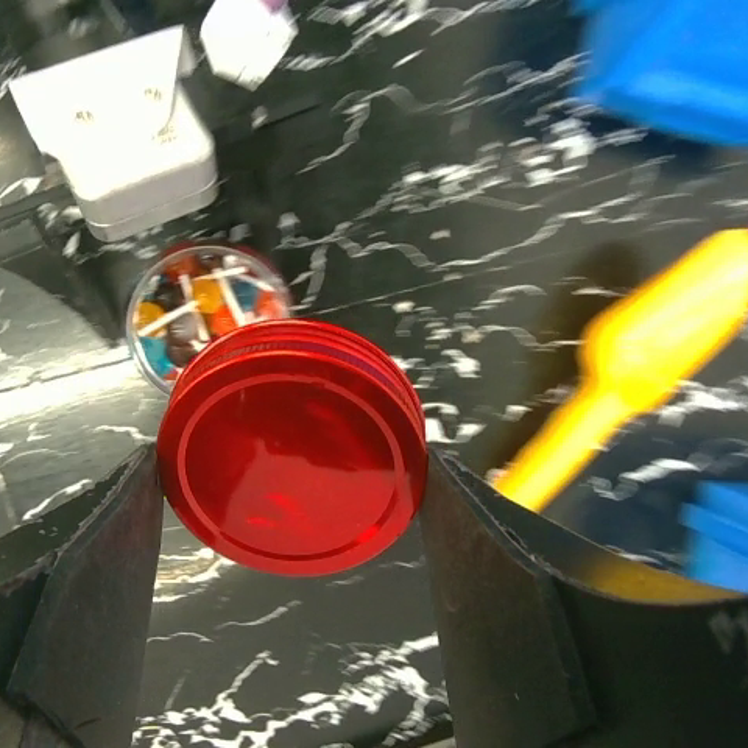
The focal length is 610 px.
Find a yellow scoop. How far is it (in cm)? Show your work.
Pixel: (663, 331)
Edges: (593, 319), (664, 400)
Apparent span = sqrt((664 - 593)^2 + (400 - 319)^2) = 108 px
Real span: about 6.4 cm
Distance = focal length * real span / apparent span = 610 * 6.4 / 108 = 36.1 cm
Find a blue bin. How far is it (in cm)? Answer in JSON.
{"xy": [680, 81], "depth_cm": 32.2}
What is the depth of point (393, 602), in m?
0.402
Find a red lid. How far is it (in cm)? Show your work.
Pixel: (292, 448)
Edges: (158, 448), (424, 448)
Apparent span = 424 - 158 = 266 px
Real span: about 6.0 cm
Distance = focal length * real span / apparent span = 610 * 6.0 / 266 = 13.8 cm
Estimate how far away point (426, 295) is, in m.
0.376
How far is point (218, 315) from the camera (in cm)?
26.3
